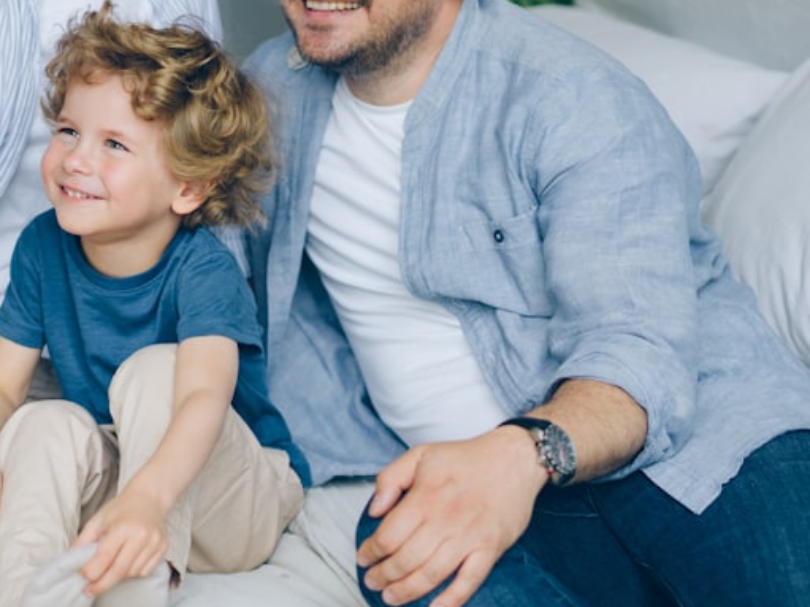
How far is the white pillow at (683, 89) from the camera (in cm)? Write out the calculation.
Opposite edges: (534, 9), (709, 191)
Actual size ≈ 34.2 cm
Size in the image = sqrt((709 - 534)^2 + (191 - 9)^2) = 252 px
Focal length ≈ 1670 px
Depth = focal length * actual size / size in the image = 1670 * 34.2 / 252 = 226.6 cm
